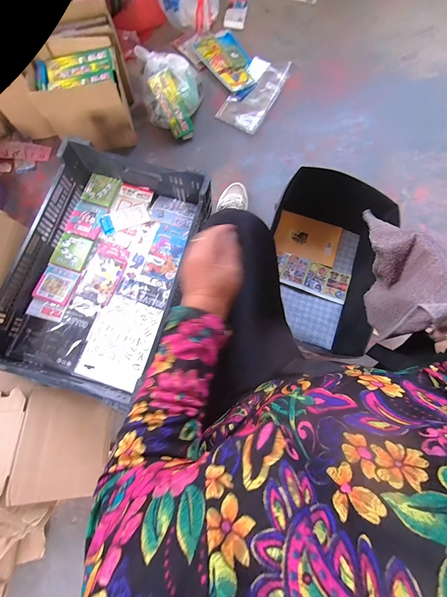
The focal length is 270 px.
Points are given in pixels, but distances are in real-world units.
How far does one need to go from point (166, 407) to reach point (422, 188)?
1083mm

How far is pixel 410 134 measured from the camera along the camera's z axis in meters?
0.948

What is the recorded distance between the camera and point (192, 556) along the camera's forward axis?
132mm

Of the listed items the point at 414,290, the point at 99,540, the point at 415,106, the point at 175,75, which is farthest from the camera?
the point at 415,106

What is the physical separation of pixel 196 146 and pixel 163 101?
167 millimetres

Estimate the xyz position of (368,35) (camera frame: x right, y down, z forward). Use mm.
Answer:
(622, -1123, 1174)

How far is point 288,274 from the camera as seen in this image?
832 millimetres

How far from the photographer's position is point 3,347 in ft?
2.266

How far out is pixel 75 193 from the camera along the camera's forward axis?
2.616ft

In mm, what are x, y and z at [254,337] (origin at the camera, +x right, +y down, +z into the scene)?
(46, 58, 409)

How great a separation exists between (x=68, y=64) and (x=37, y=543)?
1257 mm

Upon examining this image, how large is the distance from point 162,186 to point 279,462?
79.8 centimetres

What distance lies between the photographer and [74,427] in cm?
67.9

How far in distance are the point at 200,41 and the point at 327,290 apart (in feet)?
3.436

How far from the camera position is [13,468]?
59.6 cm

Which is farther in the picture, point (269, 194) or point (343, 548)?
point (269, 194)

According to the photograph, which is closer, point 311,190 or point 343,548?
point 343,548

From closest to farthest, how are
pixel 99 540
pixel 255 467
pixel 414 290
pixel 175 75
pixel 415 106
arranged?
pixel 255 467
pixel 99 540
pixel 414 290
pixel 175 75
pixel 415 106

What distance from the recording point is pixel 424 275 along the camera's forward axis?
37.6cm

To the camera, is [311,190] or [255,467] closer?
[255,467]

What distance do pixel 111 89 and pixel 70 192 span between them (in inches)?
11.91

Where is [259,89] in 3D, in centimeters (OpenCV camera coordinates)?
(13.7, -78.7, 103.8)

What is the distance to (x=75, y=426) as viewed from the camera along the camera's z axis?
68.1cm
